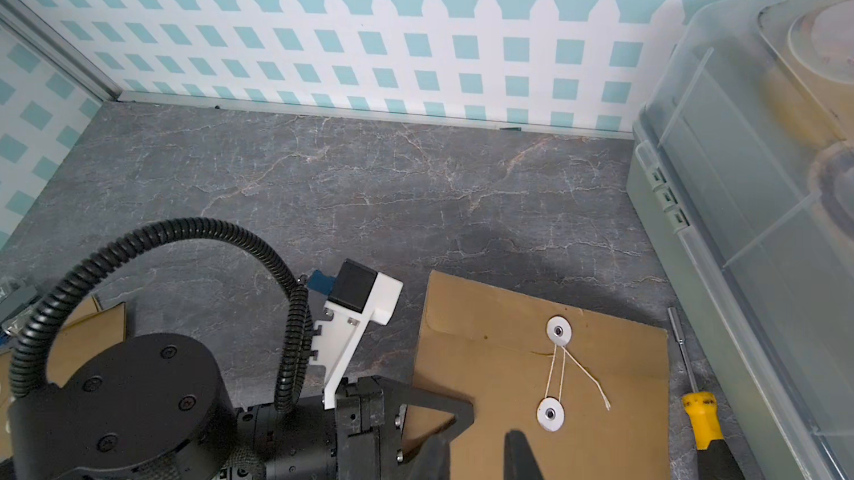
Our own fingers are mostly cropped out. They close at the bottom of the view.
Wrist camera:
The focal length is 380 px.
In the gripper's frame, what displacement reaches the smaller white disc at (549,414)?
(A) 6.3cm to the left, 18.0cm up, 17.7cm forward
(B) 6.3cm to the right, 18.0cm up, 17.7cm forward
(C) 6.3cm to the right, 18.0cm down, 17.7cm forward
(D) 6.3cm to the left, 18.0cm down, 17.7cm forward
(C)
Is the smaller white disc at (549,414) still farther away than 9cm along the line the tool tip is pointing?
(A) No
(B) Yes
(B)
